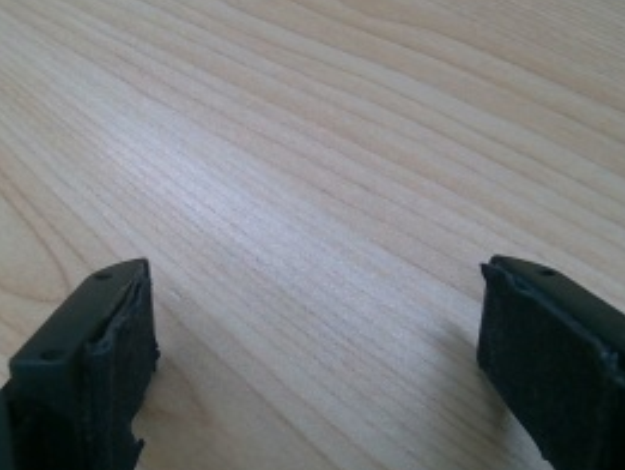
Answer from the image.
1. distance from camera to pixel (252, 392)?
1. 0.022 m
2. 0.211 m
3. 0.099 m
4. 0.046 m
3.
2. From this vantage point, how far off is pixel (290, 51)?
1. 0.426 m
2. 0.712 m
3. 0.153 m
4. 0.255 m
3.
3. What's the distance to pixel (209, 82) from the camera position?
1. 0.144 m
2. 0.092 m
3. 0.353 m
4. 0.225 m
1.
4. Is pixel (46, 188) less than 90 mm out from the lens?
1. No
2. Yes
1.
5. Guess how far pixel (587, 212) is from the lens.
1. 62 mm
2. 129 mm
2.
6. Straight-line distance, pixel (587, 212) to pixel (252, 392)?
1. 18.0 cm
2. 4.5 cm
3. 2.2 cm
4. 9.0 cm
4.
